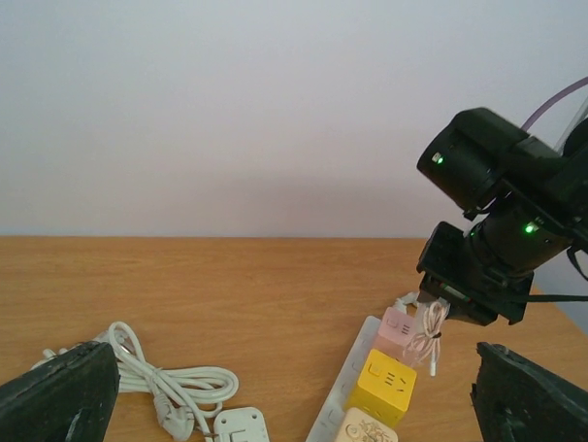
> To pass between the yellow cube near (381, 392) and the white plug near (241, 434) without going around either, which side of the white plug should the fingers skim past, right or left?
Right
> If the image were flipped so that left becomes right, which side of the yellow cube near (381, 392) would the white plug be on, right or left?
Right
